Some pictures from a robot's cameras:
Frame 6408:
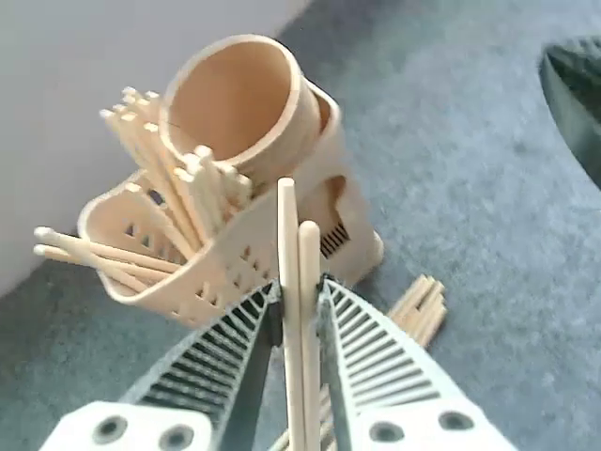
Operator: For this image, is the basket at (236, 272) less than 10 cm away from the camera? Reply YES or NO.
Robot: NO
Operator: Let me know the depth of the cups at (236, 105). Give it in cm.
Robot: 23.9 cm
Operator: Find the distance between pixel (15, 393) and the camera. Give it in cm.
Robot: 39.0 cm
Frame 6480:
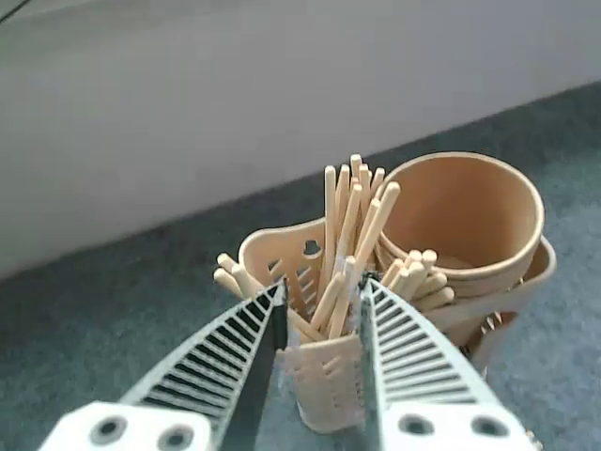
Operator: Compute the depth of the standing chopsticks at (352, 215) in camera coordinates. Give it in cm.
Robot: 20.5 cm
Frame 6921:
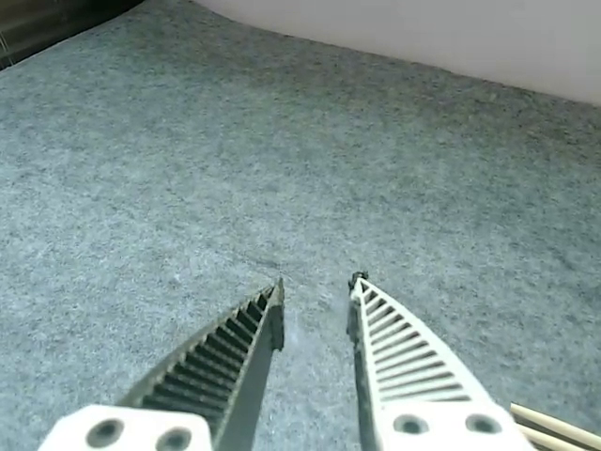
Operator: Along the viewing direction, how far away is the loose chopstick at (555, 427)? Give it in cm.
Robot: 19.5 cm
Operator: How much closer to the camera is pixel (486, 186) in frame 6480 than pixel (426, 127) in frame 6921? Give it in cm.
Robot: 15.0 cm
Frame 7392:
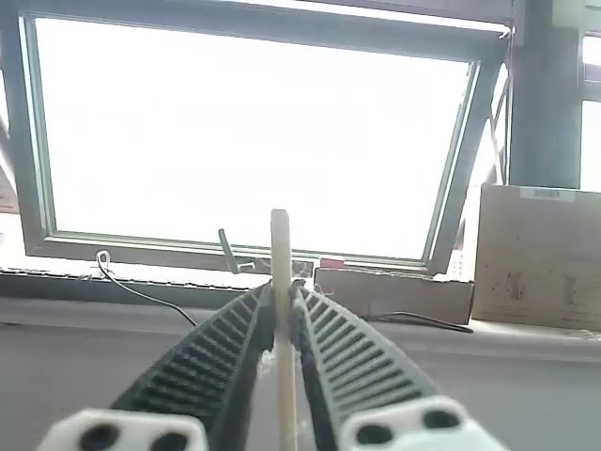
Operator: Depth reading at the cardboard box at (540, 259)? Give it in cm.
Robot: 56.4 cm
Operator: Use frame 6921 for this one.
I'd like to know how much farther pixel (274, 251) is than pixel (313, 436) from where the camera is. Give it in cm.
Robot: 7.4 cm
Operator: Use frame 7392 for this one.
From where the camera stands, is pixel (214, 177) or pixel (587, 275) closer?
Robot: pixel (587, 275)
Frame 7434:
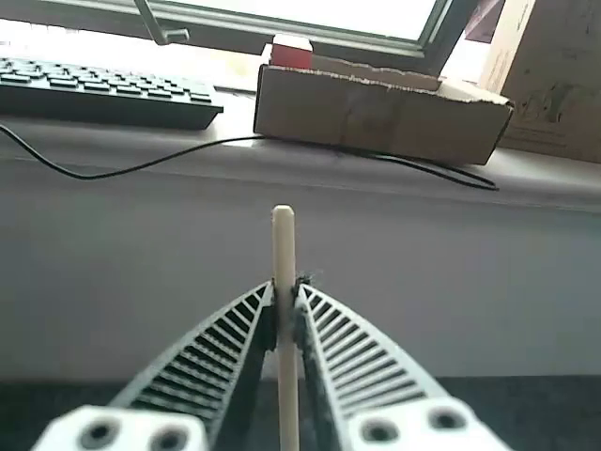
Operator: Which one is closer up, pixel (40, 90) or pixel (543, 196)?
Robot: pixel (40, 90)
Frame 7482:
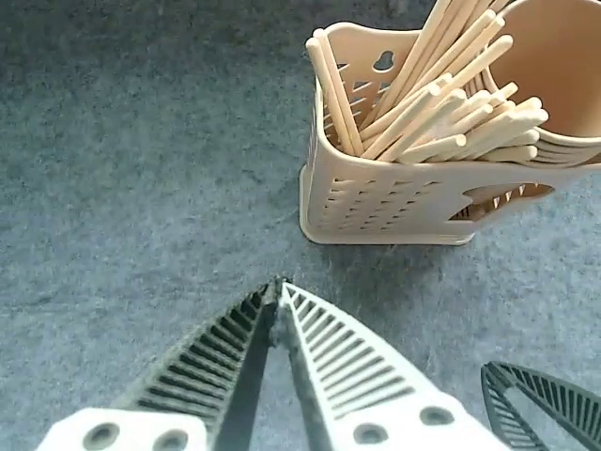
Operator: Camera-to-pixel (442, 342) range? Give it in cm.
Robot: 32.2 cm
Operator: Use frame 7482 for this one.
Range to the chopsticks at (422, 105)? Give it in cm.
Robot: 16.5 cm
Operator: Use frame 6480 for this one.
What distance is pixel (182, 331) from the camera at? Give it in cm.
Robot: 38.2 cm
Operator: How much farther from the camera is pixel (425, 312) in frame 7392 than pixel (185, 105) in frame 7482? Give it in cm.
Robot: 11.7 cm
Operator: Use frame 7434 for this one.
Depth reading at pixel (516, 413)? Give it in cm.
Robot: 46.0 cm
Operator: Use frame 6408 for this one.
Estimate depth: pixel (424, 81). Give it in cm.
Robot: 40.6 cm
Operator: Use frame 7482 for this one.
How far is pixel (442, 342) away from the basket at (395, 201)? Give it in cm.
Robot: 13.8 cm
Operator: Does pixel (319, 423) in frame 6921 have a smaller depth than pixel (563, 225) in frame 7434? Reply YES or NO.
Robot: YES
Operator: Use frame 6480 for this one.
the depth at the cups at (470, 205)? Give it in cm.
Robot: 22.9 cm
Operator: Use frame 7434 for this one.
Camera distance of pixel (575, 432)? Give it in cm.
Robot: 44.5 cm
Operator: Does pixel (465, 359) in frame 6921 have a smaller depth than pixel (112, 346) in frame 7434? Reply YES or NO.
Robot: YES
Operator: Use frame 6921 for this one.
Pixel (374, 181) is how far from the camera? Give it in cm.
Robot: 31.7 cm
